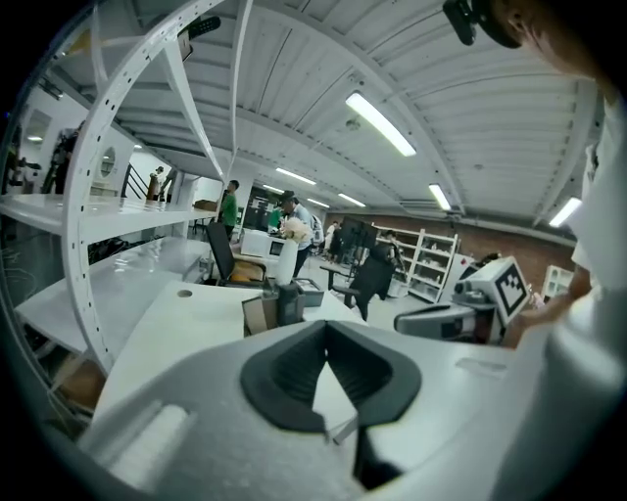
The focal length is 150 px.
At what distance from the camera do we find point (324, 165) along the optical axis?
12.101ft

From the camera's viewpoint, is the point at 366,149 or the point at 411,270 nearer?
the point at 366,149

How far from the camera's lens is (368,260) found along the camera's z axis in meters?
1.516

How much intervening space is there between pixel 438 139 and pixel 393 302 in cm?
322.4

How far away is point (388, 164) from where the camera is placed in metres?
2.785

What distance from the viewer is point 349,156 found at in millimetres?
2922

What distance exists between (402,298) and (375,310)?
144.5cm

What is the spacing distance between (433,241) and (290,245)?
4.647m

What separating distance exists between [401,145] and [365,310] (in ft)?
6.886

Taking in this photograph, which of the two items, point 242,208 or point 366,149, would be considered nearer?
point 366,149

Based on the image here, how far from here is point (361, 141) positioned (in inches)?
91.16

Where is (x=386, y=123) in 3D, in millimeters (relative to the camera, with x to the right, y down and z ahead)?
(759, -1442, 1326)

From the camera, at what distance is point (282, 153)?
3.434 metres

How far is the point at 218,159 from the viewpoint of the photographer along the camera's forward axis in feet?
12.373

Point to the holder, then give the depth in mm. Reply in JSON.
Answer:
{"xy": [260, 314], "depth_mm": 282}

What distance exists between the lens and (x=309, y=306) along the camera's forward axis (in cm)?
62.7

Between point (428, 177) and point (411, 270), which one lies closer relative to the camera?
point (428, 177)

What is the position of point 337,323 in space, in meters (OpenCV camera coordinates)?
(0.012, 0.056, 0.102)
